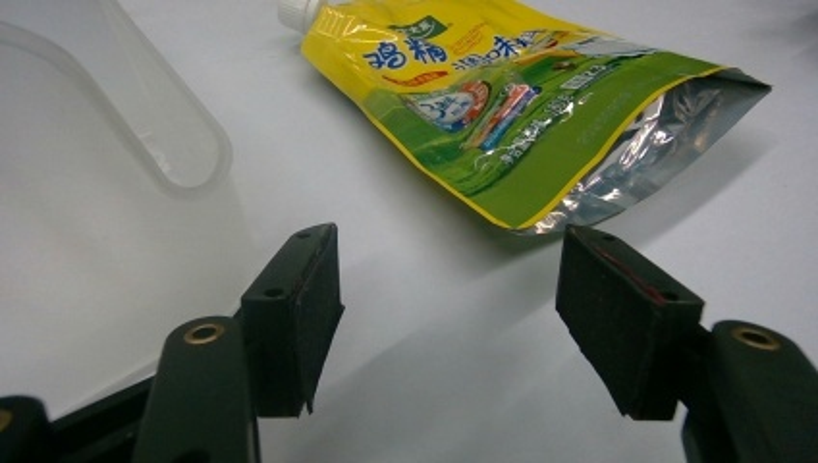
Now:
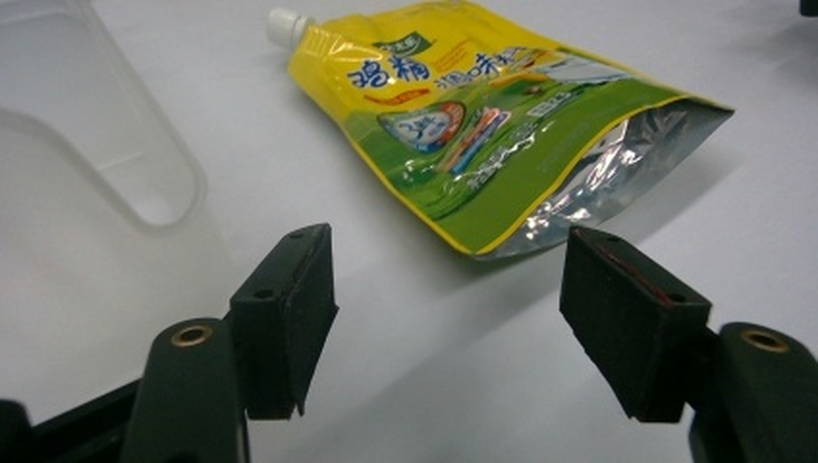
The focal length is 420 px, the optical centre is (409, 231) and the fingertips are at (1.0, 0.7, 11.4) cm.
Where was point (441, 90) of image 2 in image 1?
[460, 72]
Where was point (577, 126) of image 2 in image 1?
[618, 96]
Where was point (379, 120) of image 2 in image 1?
[400, 98]
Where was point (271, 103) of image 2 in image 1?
[284, 85]
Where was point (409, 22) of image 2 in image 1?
[423, 6]
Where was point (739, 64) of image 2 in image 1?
[763, 49]
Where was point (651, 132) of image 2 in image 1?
[683, 110]
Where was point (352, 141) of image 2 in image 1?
[372, 120]
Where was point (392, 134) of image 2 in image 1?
[415, 112]
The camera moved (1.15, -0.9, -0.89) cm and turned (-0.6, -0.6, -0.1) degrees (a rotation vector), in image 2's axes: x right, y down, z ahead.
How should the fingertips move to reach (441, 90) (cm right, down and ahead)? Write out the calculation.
Same point in image 1: (460, 72)
Lens distortion: small
Without the rotation = (460, 72) rotated by (0.6, 0.6, 0.1) degrees = (465, 67)
Disparity in x = 465 − 441 = 24 px
Pixels from centre = 465 − 409 = 56 px
Depth = (focal length × move right − pixels from centre × move ahead) ÷ disparity = (420 × 1.15 − 56 × (-0.89)) ÷ 24 = (483 − (-49.84)) ÷ 24 = 532.84 ÷ 24 = 22.2 cm
Right of the camera = (x − centre x) × depth ÷ focal length = (441 − 409) × 22.2 ÷ 420 = 1.7 cm
Down from the camera = (y − centre y) × depth ÷ focal length = (90 − 231) × 22.2 ÷ 420 = -7.5 cm
Offset = (right, down, depth) − fingertips = (1.7, -7.5, 22.2) − (1.0, 0.7, 11.4) = (0.7, -8.2, 10.8) cm
Would the fingertips close on that exact spot? no
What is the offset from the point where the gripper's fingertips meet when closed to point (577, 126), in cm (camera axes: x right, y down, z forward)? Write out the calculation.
Same point in image 1: (618, 96)
Lens distortion: small
Without the rotation = (618, 96) rotated by (0.6, 0.6, 0.1) degrees = (624, 91)
Disparity in x = 624 − 577 = 47 px
Pixels from centre = 624 − 409 = 215 px
Depth = (focal length × move right − pixels from centre × move ahead) ÷ disparity = (420 × 1.15 − 215 × (-0.89)) ÷ 47 = (483 − (-191.35)) ÷ 47 = 674.35 ÷ 47 = 14.3 cm
Right of the camera = (x − centre x) × depth ÷ focal length = (577 − 409) × 14.3 ÷ 420 = 5.7 cm
Down from the camera = (y − centre y) × depth ÷ focal length = (126 − 231) × 14.3 ÷ 420 = -3.6 cm
Offset = (right, down, depth) − fingertips = (5.7, -3.6, 14.3) − (1.0, 0.7, 11.4) = (4.7, -4.3, 2.9) cm
Would the fingertips close on that exact spot? no
